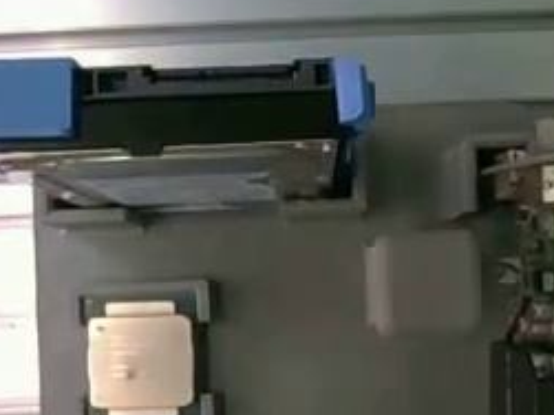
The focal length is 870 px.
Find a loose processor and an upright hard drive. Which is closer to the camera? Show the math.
Loose processor: pixel (144, 365), depth: about 35.6 cm
Upright hard drive: pixel (175, 137), depth: about 22.5 cm
Compare the depths: 22.5 < 35.6
Closer to the camera: upright hard drive
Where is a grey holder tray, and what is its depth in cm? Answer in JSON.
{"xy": [272, 378], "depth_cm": 36.9}
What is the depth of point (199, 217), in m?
0.370
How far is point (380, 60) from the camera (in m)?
0.385
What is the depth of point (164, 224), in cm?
37.0
